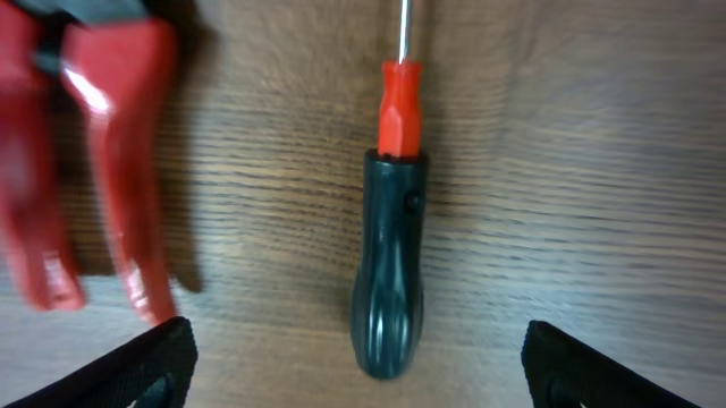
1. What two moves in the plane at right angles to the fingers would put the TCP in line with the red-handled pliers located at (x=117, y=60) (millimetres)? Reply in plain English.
59 millimetres to the left and 66 millimetres up should do it.
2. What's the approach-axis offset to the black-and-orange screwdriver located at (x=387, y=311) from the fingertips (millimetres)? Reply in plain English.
12 millimetres or so.
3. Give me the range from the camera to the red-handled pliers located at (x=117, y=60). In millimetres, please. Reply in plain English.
Its depth is about 89 millimetres.
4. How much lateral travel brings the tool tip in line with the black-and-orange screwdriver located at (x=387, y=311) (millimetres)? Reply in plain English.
8 millimetres to the right to line up with the black-and-orange screwdriver located at (x=387, y=311).
